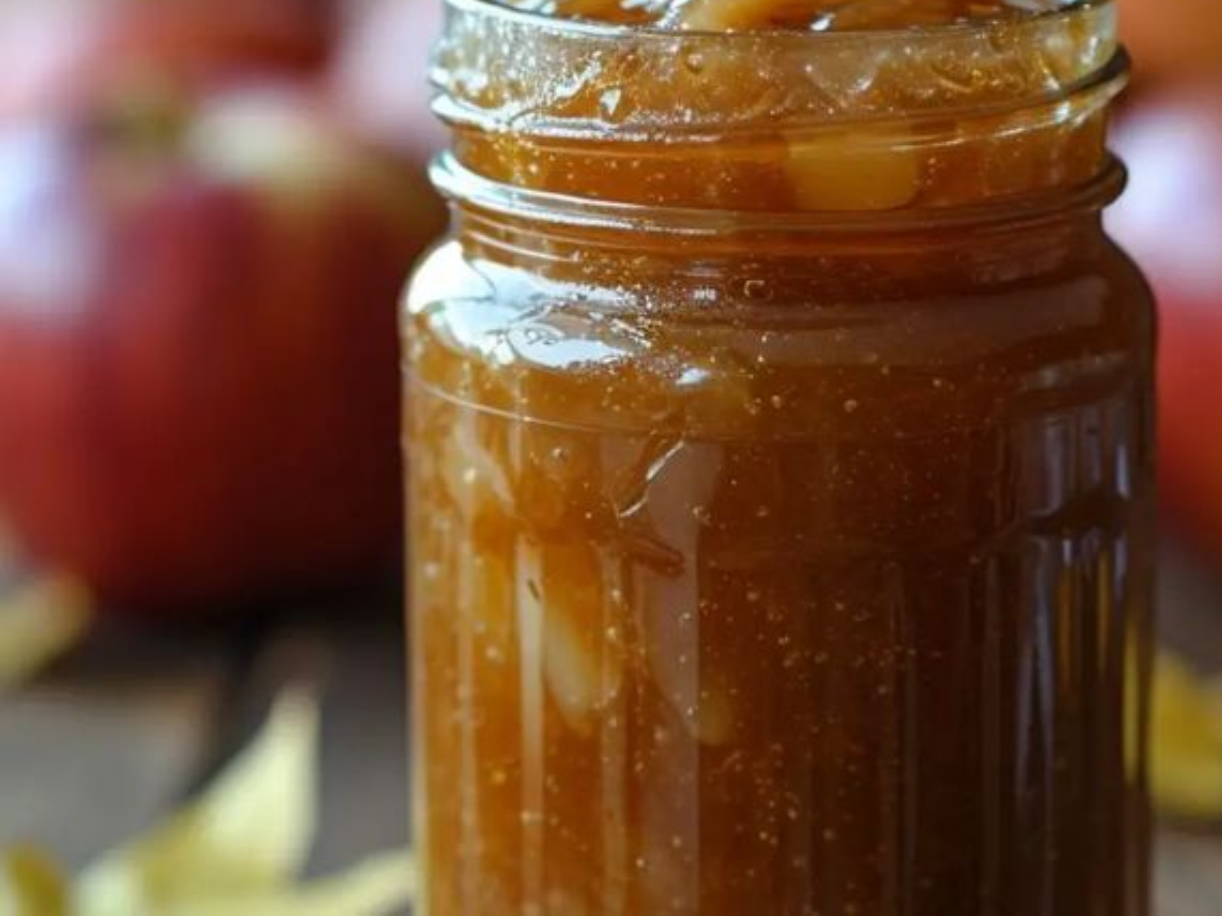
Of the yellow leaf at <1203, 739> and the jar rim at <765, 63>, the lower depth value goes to the jar rim.
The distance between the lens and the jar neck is 374 millimeters.
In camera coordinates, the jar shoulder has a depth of 375 millimeters.
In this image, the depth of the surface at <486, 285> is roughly 394 millimeters.
